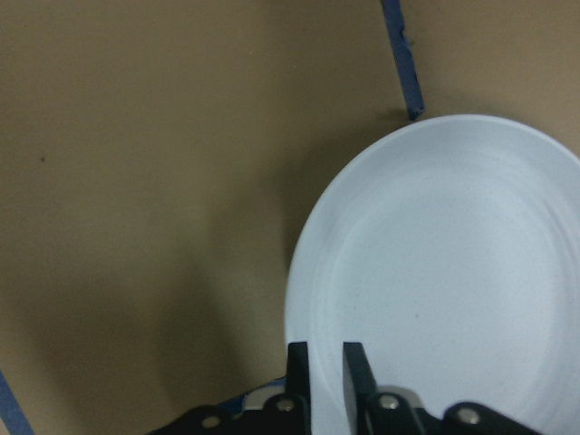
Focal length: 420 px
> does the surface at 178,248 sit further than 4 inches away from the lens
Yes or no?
Yes.
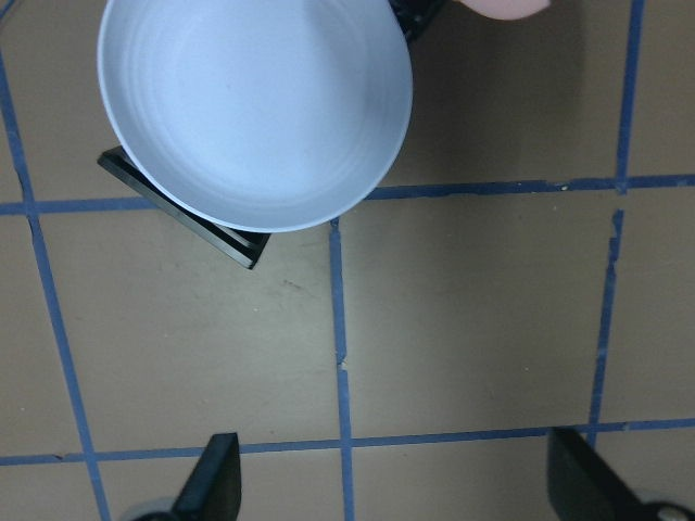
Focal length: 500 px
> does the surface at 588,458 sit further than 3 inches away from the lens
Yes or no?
Yes.
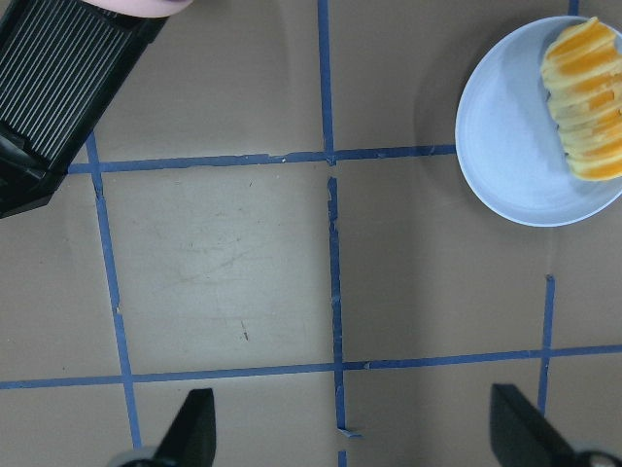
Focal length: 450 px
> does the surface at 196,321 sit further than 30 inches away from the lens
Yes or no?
No.
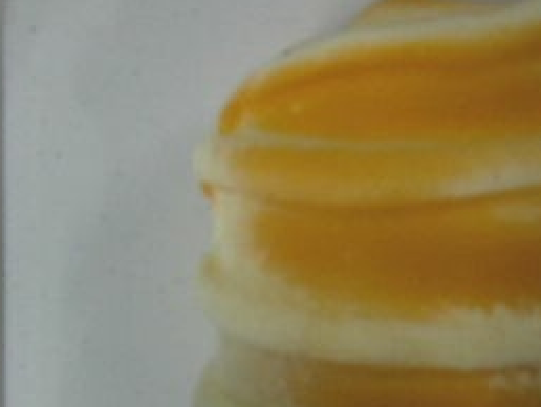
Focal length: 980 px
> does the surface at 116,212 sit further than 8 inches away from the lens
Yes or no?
No.
